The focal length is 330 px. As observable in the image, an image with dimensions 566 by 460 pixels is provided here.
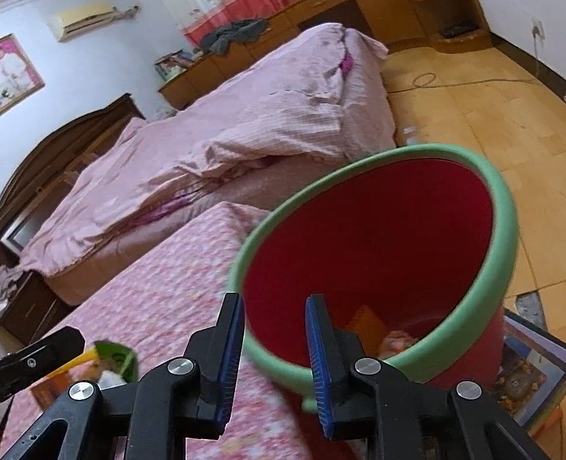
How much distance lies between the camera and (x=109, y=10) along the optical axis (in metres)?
2.635

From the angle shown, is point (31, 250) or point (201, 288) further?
point (31, 250)

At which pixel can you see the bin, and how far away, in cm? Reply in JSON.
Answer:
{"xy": [507, 225], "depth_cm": 17.4}

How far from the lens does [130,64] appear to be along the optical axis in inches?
117.93

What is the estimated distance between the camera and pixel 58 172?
2.096 meters

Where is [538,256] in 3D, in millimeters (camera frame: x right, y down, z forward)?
(681, 78, 692)

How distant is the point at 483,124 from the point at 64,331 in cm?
155.5

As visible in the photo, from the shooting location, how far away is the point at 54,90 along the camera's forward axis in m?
2.177

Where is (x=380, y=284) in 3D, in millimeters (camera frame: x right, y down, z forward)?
(124, 70, 410)

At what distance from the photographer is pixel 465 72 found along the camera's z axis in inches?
63.95

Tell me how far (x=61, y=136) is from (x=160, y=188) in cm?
192.9

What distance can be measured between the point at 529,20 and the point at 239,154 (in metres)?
1.473

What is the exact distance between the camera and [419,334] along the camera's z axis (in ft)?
1.343

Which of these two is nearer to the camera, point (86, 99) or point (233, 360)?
point (233, 360)

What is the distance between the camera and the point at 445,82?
1.663 m

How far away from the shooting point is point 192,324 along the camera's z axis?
324 mm

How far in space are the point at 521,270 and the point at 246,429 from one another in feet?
2.697

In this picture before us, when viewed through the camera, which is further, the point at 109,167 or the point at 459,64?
the point at 109,167
